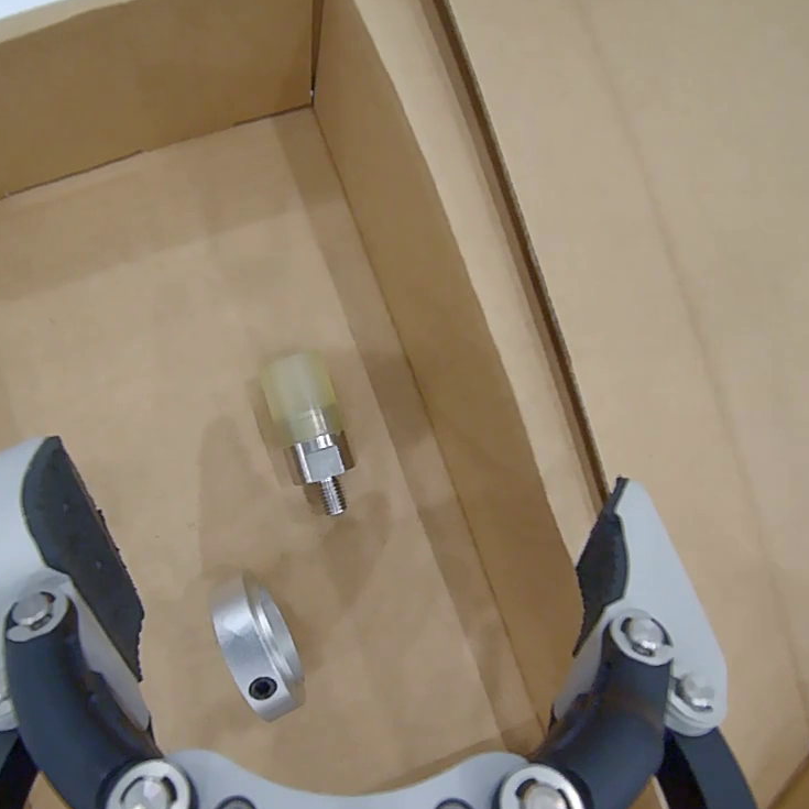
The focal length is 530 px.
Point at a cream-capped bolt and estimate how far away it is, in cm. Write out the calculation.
Position in the image: (296, 383)
Opposite edges: (287, 356), (339, 514)
Apparent size = sqrt((339 - 287)^2 + (514 - 356)^2) = 166 px
Physical size ≈ 6.2 cm
Depth = focal length * physical size / apparent size = 530 * 6.2 / 166 = 19.8 cm
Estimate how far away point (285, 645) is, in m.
0.174
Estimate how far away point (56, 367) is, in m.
0.201
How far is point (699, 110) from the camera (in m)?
0.175
